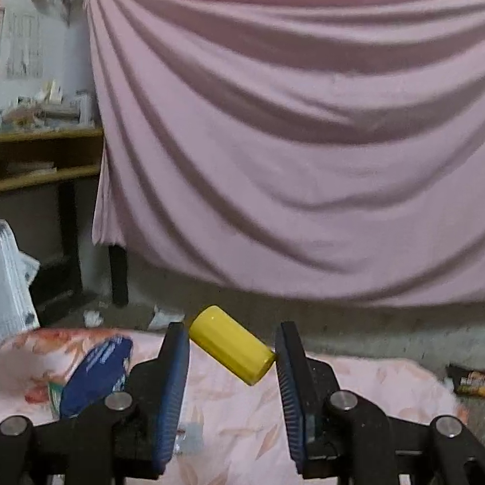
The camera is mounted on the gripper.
Query: How wide does the hand have to open to take the small yellow cylinder @ (232, 354)?
Result: ~1.5 centimeters.
Query: How far is it from the dark blue packet @ (94, 378) over to the small yellow cylinder @ (232, 354)?
Result: ~16.7 centimeters.
Query: The length of the small yellow cylinder @ (232, 354) is what?
Result: ~3.2 centimeters.
Query: Please tell me the depth of the dark blue packet @ (94, 378) as seen from the camera.
Result: ~23.3 centimeters.
